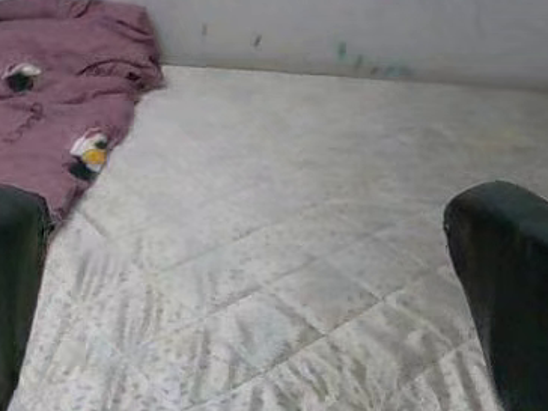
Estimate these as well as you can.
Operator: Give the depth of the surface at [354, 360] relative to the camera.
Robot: 653 millimetres from the camera.
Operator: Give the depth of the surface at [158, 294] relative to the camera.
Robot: 709 millimetres from the camera.
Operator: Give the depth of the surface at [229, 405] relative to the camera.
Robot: 591 millimetres from the camera.
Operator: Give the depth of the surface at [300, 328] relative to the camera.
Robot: 683 millimetres from the camera.
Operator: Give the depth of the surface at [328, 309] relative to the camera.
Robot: 712 millimetres from the camera.
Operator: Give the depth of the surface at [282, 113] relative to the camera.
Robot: 1146 millimetres from the camera.
